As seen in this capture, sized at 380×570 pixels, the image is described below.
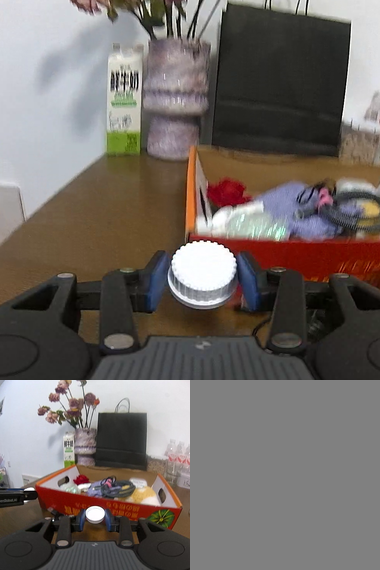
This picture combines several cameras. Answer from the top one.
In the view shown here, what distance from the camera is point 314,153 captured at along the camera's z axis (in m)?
0.53

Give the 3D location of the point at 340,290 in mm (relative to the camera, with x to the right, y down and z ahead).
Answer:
(49, 33, 81)

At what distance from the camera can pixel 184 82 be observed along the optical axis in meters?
0.50

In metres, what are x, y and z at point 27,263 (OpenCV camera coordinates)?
(-0.163, 0.074, 0.247)

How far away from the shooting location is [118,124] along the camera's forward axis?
56.9 centimetres

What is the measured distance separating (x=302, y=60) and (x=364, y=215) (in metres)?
0.34

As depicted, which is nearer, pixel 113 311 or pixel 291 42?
pixel 113 311

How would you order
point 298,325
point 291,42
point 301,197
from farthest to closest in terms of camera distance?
point 291,42, point 301,197, point 298,325

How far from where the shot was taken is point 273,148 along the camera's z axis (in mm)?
540

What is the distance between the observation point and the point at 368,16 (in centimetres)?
49.4

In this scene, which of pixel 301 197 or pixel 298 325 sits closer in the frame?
pixel 298 325

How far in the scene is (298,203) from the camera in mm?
329

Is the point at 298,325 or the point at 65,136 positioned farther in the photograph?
the point at 65,136

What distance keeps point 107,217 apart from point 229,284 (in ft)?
0.80

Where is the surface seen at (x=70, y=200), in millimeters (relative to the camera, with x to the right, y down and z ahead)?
(-169, 15, 380)

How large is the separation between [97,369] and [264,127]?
530mm

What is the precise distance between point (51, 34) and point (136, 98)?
334mm

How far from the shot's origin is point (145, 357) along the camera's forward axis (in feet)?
0.18

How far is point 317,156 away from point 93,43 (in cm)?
57.5

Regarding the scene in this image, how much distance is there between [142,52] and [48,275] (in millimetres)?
469

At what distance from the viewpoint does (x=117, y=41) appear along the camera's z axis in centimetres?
59.8

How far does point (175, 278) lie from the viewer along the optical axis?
0.14 meters

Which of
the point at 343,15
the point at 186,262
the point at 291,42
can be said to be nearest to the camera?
the point at 186,262
